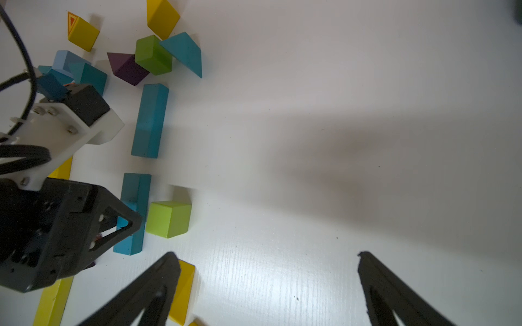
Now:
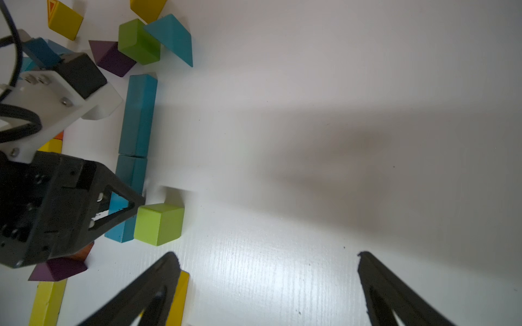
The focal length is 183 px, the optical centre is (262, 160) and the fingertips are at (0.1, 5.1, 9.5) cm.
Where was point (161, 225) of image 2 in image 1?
[171, 219]
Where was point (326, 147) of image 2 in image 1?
[321, 148]
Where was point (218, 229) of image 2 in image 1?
[223, 223]
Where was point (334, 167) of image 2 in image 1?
[329, 166]
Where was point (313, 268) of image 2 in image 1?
[309, 257]
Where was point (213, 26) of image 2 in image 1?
[220, 42]
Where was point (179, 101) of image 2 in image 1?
[188, 108]
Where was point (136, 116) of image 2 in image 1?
[148, 122]
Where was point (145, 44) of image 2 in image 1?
[159, 57]
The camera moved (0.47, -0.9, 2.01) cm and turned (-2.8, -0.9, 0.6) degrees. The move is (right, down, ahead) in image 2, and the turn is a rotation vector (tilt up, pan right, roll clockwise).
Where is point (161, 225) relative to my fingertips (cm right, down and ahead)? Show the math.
Same point in image 1: (171, 219)
Lens distortion: small
Without the rotation = (171, 219) rotated by (2.8, 0.9, -0.6) degrees = (176, 210)
Shift in x = 176 − 161 = 15 px
Pixels from centre = 176 − 262 = -86 px
Depth = (focal length × move right − pixels from centre × move ahead) ÷ shift = (183 × 0.47 − (-86) × 2.01) ÷ 15 = (86.01 − (-172.86)) ÷ 15 = 258.87 ÷ 15 = 17.3 cm
Right of the camera ≈ -9.6 cm
Down from the camera ≈ 5.7 cm
Offset = (right, down, depth) − fingertips = (-9.6, 5.7, 17.3) − (0.1, 5.1, 9.5) = (-9.7, 0.6, 7.8) cm
Between the fingers? no
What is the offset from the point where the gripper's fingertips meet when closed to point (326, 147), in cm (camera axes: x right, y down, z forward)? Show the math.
Same point in image 1: (321, 148)
Lens distortion: small
Without the rotation = (321, 148) rotated by (2.8, 0.9, -0.6) degrees = (324, 138)
Shift in y = 138 − 147 = -9 px, too small to triangulate
Depth by eye ≈ 15.8 cm
Right of the camera = (x − centre x) × depth ÷ focal length = (326 − 262) × 15.8 ÷ 183 = 5.5 cm
Down from the camera = (y − centre y) × depth ÷ focal length = (147 − 160) × 15.8 ÷ 183 = -1.1 cm
Offset = (right, down, depth) − fingertips = (5.5, -1.1, 15.8) − (0.1, 5.1, 9.5) = (5.4, -6.2, 6.3) cm
Between the fingers? no
